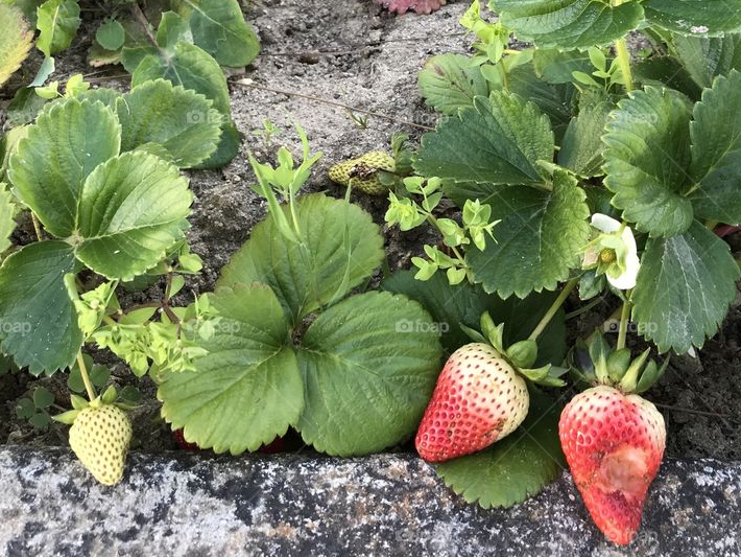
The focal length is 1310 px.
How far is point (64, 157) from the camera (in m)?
0.524
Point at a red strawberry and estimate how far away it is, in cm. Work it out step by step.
Location: (613, 456)
Endpoints: (604, 385), (623, 543)
Apparent size = √((623 − 604)² + (543 − 385)²) = 159 px
True size ≈ 5.9 cm
Distance from the camera = focal length × true size / apparent size = 1310 × 5.9 / 159 = 48.6 cm
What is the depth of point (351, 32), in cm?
75.4
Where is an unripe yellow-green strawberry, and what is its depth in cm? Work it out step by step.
Location: (101, 441)
Endpoints: (95, 400), (110, 486)
Apparent size = √((110 − 95)² + (486 − 400)²) = 87 px
True size ≈ 3.3 cm
Distance from the camera = focal length × true size / apparent size = 1310 × 3.3 / 87 = 49.7 cm
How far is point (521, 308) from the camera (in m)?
0.554
